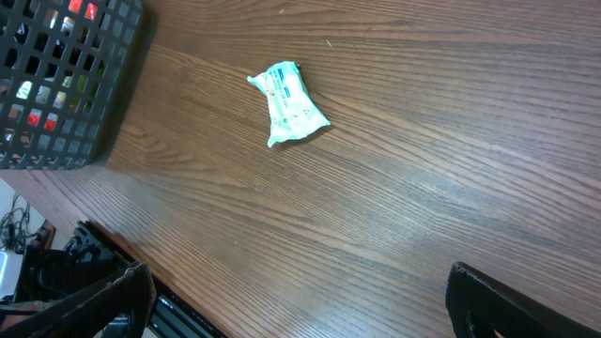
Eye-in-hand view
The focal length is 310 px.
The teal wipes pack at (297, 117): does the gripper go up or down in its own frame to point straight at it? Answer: down
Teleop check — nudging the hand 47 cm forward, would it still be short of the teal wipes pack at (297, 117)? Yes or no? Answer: no
